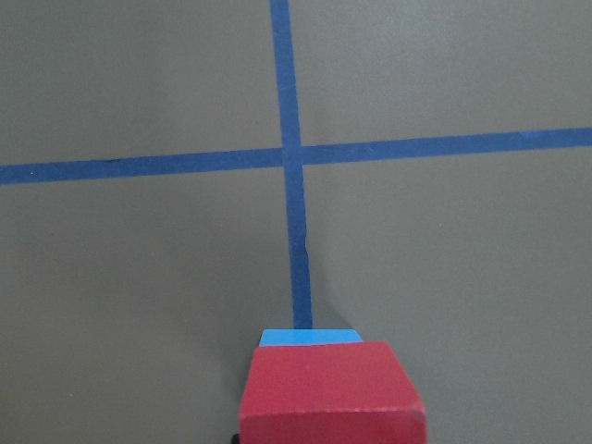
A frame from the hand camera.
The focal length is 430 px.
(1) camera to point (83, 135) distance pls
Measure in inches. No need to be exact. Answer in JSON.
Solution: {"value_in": 9}
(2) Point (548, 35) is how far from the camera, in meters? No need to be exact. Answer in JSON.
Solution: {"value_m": 0.23}
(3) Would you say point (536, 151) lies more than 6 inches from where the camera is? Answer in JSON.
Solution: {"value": true}
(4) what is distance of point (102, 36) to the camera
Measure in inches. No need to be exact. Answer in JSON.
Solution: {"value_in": 9}
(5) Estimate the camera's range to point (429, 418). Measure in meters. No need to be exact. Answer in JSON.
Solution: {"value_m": 0.22}
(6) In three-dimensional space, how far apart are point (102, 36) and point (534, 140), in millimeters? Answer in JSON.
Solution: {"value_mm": 235}
